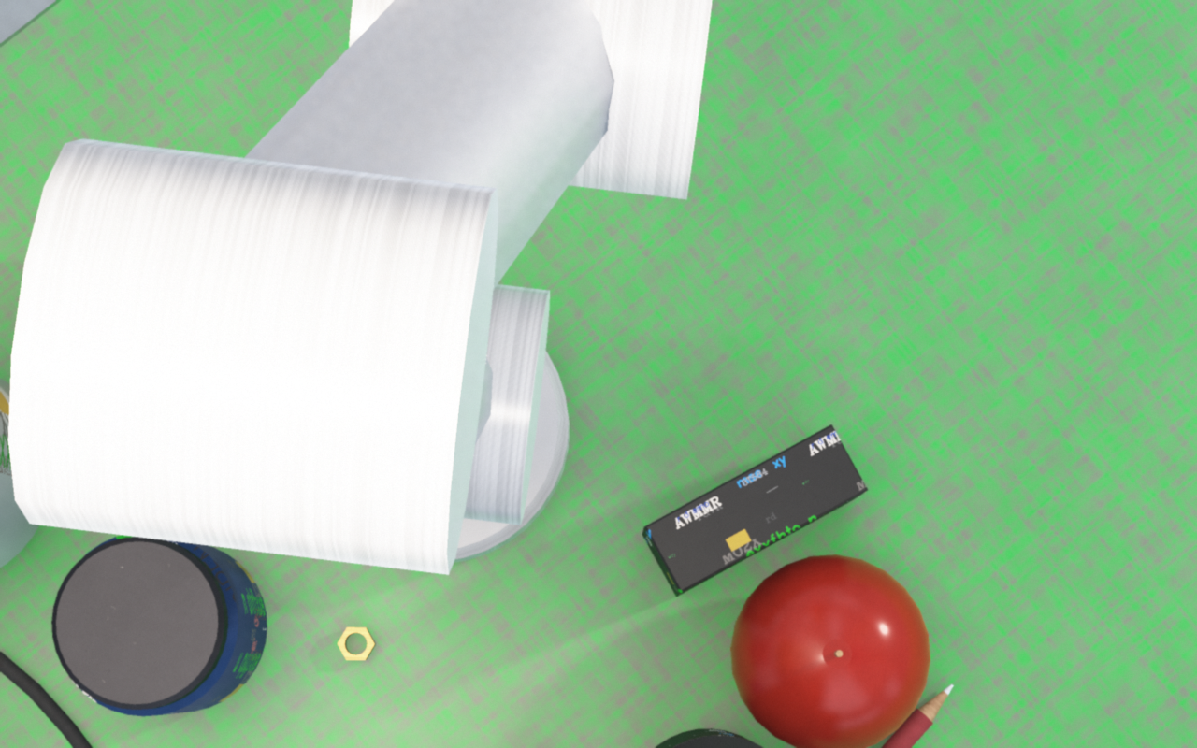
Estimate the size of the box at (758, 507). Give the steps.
Real span: about 8.2 cm
Opposite edges: (657, 563), (849, 458)
Span in pixels = sqrt((849 - 657)^2 + (563 - 458)^2) = 219 px
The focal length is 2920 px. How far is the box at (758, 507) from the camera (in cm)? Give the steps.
Distance = focal length * real span / span in pixels = 2920 * 8.2 / 219 = 109.3 cm
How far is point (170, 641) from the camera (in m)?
1.042
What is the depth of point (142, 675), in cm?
104.1
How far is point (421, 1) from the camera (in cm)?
69.1
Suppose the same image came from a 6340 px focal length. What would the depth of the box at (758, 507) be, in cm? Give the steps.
Distance = focal length * real span / span in pixels = 6340 * 8.2 / 219 = 237.4 cm
